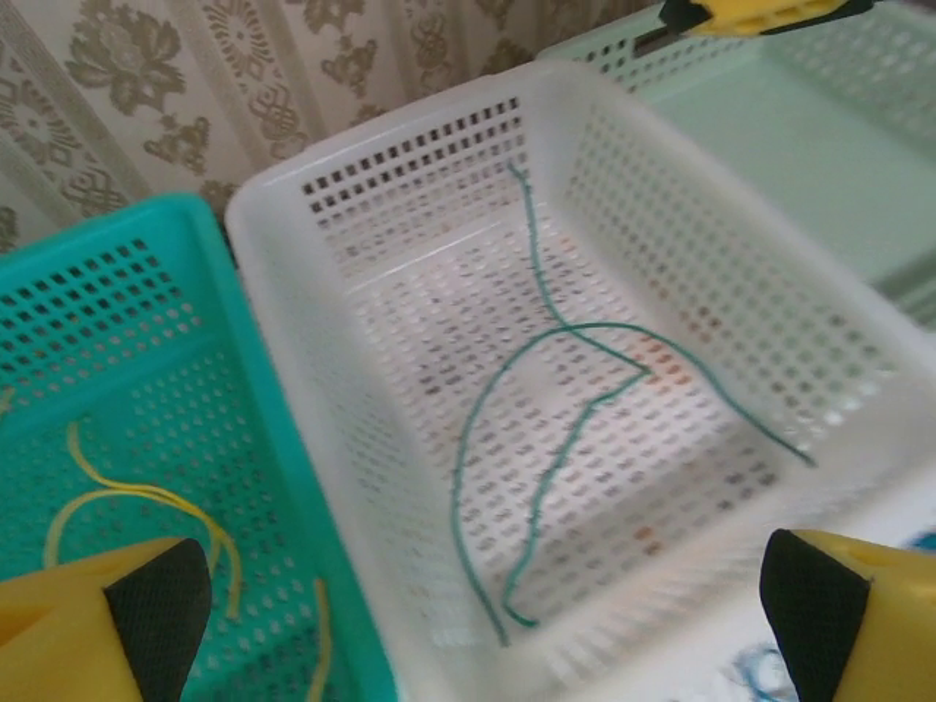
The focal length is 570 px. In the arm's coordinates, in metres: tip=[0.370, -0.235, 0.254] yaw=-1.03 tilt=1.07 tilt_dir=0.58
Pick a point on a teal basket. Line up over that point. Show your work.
Teal basket: pixel (88, 322)
Spot straight below the gripper: (523, 678)
Gap right in the image: about -0.279 m
Gap up in the image: about 0.213 m
Image right, in the arm's axes = (cos(yaw), sin(yaw)) = (cos(-1.03), sin(-1.03)) = (0.515, -0.857)
Image up, in the arm's axes = (-sin(yaw), cos(yaw)) = (0.857, 0.515)
Move = gap right * image right + gap up * image up = -0.279 * (0.515, -0.857) + 0.213 * (0.857, 0.515) = (0.039, 0.349) m
Goal = tip + move = (0.370, -0.235) + (0.039, 0.349) = (0.409, 0.114) m
Distance to move = sqrt(0.039^2 + 0.349^2) = 0.351 m
Lined up before moving (within 0.02 m)? 0.351 >= 0.02, so no
